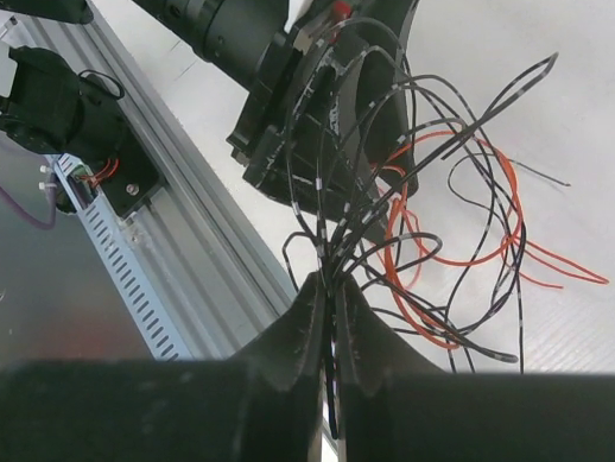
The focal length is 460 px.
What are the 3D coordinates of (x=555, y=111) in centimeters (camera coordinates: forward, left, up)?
(38.8, -21.7, 10.5)

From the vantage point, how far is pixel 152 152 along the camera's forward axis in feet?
1.77

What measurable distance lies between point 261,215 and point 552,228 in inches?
10.60

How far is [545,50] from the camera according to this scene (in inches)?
15.80

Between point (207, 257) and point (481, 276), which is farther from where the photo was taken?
point (207, 257)

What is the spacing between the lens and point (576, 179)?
0.37 m

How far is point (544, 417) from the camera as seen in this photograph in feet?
0.10

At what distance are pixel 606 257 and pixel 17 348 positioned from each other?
623 millimetres

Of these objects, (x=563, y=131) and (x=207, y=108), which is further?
(x=207, y=108)

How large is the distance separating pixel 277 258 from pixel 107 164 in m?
0.24

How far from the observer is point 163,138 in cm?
53.8

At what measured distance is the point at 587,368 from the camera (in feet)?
1.10

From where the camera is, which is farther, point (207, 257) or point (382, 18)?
point (207, 257)

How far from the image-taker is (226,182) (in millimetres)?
494

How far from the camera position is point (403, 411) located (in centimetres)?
3.1

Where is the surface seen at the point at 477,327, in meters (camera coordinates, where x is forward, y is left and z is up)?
(0.372, -0.142, -0.079)

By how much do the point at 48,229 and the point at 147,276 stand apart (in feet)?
0.56
